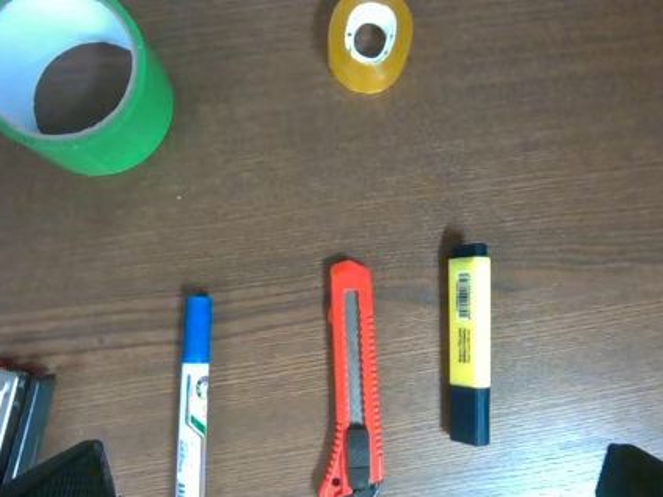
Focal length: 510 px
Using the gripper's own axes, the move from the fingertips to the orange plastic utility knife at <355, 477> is 3 mm to the left, 152 mm down and 146 mm forward.
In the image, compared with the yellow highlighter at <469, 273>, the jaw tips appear lower.
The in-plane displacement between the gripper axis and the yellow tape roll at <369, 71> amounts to 4 mm to the right and 59 mm up.
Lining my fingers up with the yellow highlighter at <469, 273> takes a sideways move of 63 mm to the right.
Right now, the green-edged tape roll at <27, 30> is 310 mm from the gripper tips.
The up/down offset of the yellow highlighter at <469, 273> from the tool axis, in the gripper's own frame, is 48 mm down.
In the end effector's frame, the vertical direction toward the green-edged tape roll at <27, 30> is up.
